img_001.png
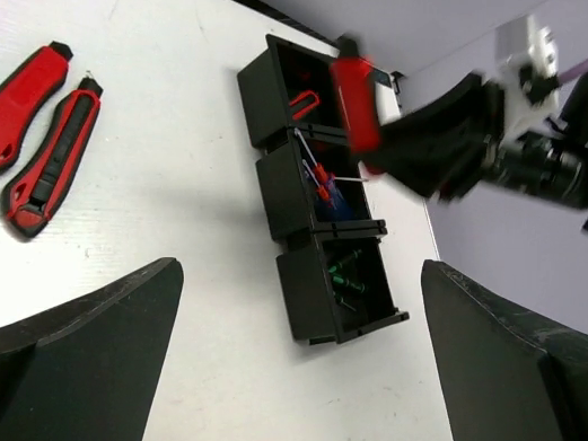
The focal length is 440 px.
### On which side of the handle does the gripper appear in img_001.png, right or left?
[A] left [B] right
[B] right

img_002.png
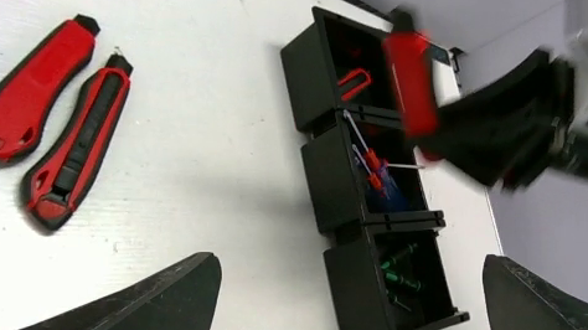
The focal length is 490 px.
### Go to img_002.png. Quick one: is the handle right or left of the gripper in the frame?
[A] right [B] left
[B] left

